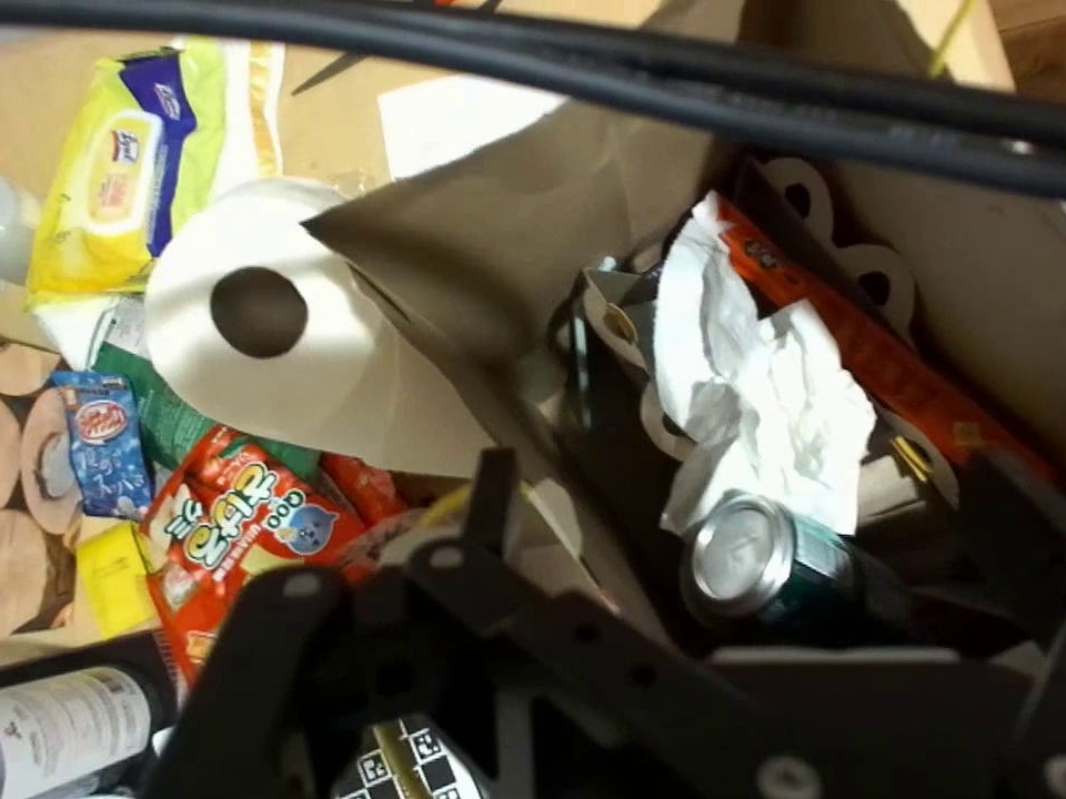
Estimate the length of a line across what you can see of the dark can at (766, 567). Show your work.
True size ~ 10.9 cm
Opposite edges: (686, 550), (909, 597)
Apparent size = sqrt((909 - 686)**2 + (597 - 550)**2) = 228 px
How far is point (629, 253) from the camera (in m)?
0.446
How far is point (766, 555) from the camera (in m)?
0.342
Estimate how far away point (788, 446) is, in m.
0.377
